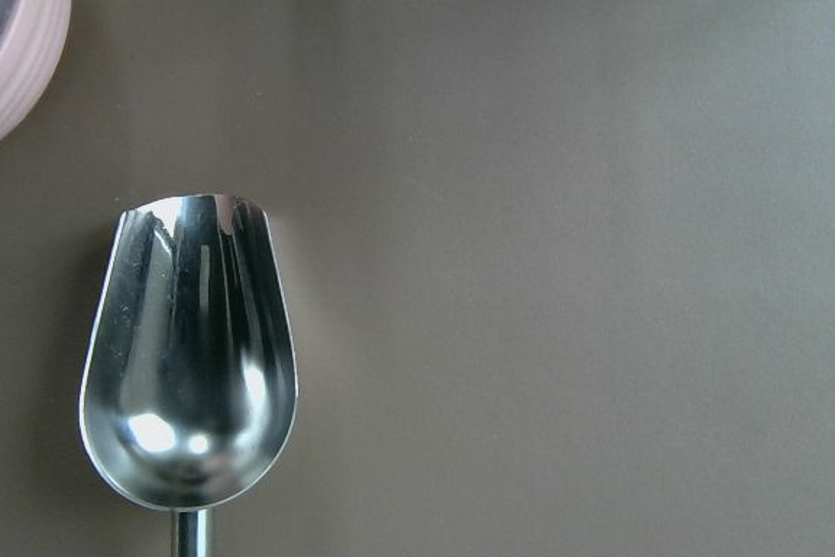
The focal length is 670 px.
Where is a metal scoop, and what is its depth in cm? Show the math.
Location: (185, 360)
Edges: (80, 391), (288, 434)
Size in the image = √((288 − 80)² + (434 − 391)²) = 212 px
Actual size ≈ 9.8 cm
Distance = focal length × actual size / size in the image = 670 × 9.8 / 212 = 31.0 cm
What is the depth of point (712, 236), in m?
0.334
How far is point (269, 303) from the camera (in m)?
0.320
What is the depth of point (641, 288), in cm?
33.5
